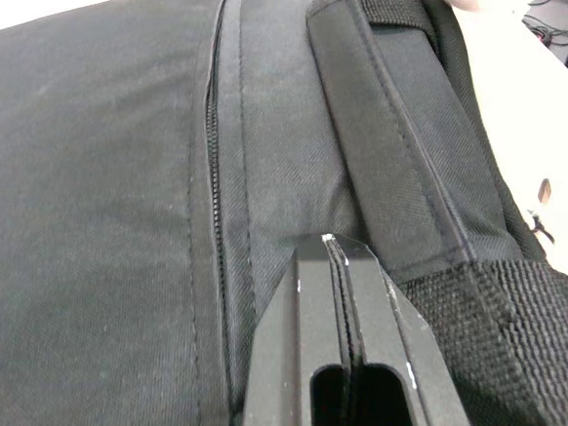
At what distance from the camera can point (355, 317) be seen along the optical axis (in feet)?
0.220

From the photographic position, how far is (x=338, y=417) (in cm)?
6.4

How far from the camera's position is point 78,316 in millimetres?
99

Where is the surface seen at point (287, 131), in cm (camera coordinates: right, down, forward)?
(0.1, -2.7, 12.5)

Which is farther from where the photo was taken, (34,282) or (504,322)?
(34,282)

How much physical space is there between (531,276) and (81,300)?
10.8cm

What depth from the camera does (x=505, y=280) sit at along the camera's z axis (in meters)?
0.080

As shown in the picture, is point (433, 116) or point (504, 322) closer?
point (504, 322)

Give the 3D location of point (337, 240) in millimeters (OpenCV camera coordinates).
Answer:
(12, 6, 88)

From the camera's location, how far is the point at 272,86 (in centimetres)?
14.0

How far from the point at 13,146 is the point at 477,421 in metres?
0.179

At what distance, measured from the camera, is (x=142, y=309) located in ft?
0.317

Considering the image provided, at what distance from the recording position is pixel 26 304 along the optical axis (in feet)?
0.343

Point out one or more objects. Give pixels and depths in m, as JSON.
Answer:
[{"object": "strap handle", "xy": [405, 141], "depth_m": 0.102}]

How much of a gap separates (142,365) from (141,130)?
8.0cm

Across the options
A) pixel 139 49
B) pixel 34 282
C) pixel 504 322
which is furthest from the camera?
pixel 139 49

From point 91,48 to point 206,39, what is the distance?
0.222 ft

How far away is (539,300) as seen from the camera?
3.01 inches
